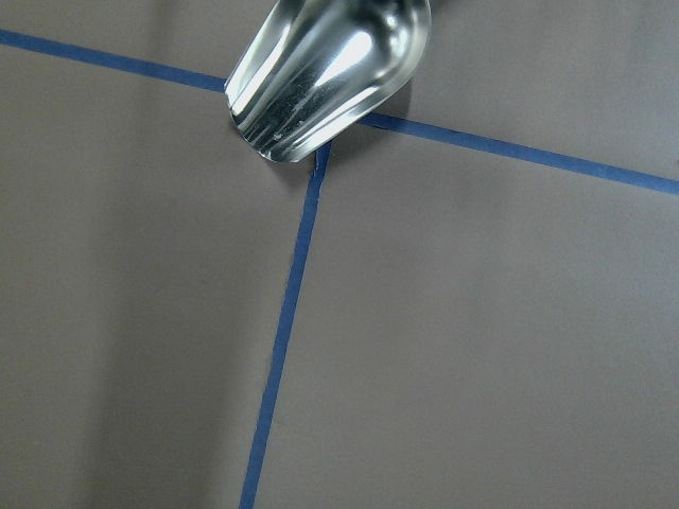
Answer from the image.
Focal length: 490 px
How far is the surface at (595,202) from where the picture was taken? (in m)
0.357 m

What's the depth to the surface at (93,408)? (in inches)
13.7 in

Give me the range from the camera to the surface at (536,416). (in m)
0.359 m

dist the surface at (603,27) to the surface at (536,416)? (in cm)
28.8 cm

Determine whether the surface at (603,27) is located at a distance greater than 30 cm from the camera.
yes

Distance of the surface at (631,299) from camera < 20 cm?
no

